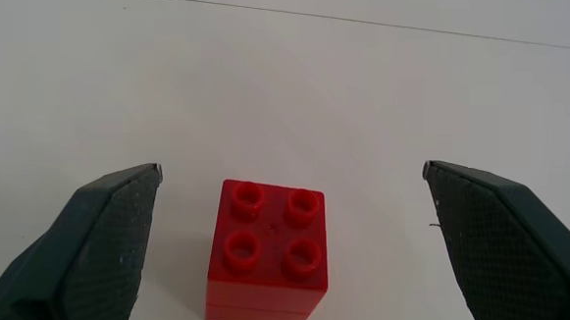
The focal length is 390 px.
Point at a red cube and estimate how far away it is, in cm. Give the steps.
Position in the image: (265, 253)
Edge pixels: (212, 250), (327, 261)
Size in pixels = √((327 − 212)² + (261 − 250)²) = 116 px
Physical size ≈ 3.2 cm
Depth = focal length × physical size ÷ size in pixels = 390 × 3.2 ÷ 116 = 10.8 cm
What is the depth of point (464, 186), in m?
0.083
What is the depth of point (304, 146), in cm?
18.2
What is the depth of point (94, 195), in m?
0.073
